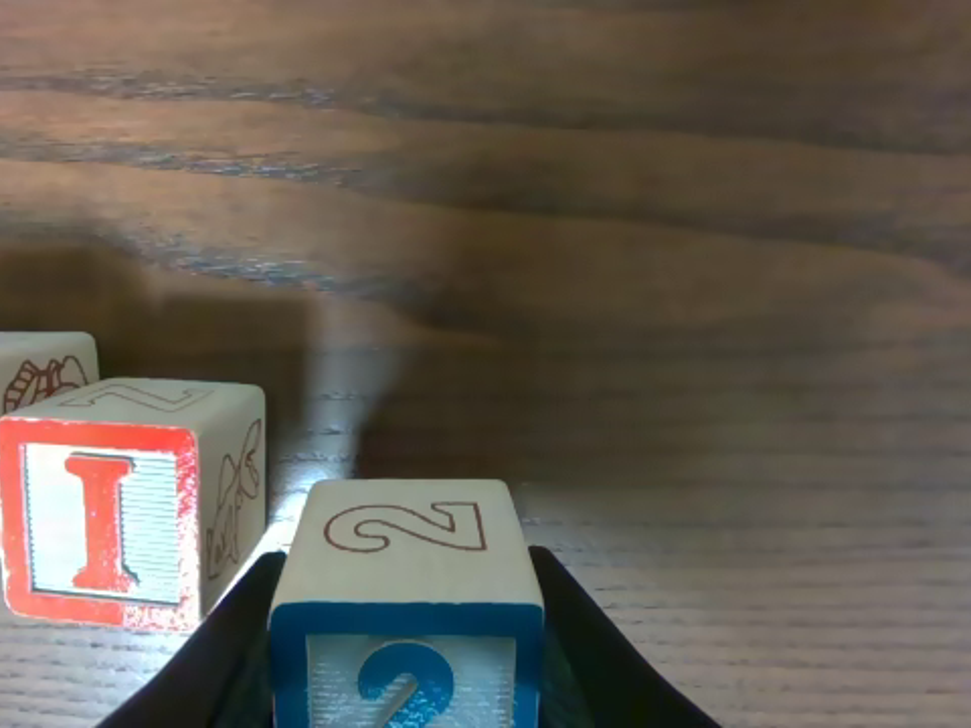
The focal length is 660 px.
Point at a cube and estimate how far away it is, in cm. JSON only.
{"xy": [132, 456], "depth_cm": 8.8}
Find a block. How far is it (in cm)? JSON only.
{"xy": [407, 609], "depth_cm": 7.1}
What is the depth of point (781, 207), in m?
0.103
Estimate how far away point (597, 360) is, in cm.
10.9
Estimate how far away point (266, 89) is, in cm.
10.9
